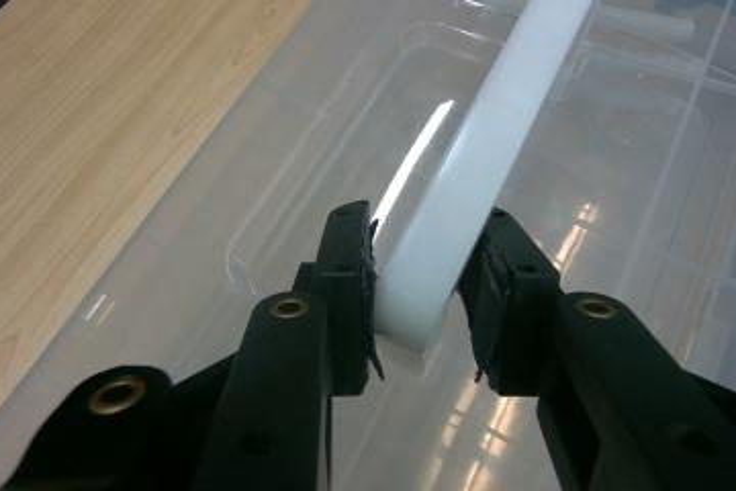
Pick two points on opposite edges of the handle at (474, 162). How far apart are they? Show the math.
Real span: about 1.4 cm
Endpoints: (449, 150), (506, 177)
Apparent span = sqrt((506 - 449)^2 + (177 - 150)^2) = 63 px
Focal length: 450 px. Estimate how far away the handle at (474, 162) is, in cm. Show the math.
Distance from the camera = focal length * real span / apparent span = 450 * 1.4 / 63 = 10.0 cm
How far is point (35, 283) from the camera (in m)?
0.30
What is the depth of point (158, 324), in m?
0.30
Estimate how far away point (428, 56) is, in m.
0.38
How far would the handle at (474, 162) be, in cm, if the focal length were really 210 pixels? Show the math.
Distance from the camera = focal length * real span / apparent span = 210 * 1.4 / 63 = 4.7 cm
